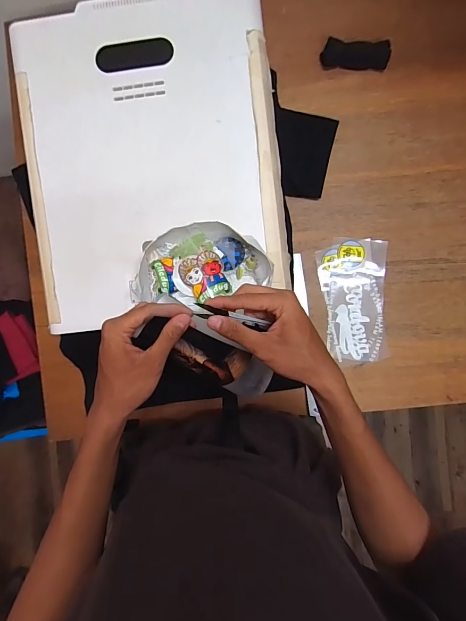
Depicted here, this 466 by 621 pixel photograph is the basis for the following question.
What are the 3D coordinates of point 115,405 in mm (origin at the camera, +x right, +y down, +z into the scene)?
(-119, 96, 347)

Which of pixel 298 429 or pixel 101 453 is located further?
pixel 298 429

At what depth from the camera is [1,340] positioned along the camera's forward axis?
2.989 ft

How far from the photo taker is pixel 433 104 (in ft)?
2.28

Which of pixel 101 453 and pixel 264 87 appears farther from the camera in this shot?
pixel 264 87

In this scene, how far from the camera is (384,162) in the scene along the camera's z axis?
694 millimetres

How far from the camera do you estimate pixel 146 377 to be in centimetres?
35.5

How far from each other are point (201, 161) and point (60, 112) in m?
0.24

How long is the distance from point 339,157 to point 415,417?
122.9 centimetres

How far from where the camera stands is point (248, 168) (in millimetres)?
542

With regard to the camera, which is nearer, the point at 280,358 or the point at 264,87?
the point at 280,358

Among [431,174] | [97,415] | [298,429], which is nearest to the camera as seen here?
[97,415]

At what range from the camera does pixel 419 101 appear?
0.69 m

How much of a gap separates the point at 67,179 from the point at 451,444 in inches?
67.95

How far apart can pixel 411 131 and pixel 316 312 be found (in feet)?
1.36

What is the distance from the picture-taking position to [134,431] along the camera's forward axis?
677mm

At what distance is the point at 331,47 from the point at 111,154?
0.49 metres

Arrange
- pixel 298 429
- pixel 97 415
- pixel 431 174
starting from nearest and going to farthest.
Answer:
pixel 97 415, pixel 298 429, pixel 431 174

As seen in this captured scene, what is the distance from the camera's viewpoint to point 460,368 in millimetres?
695

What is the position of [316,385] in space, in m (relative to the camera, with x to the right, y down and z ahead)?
(0.086, 0.077, 0.353)

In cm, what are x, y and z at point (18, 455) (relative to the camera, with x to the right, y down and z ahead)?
(-105.1, 71.2, 168.4)

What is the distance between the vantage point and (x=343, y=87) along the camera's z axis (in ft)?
2.29

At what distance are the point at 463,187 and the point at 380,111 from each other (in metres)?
0.23
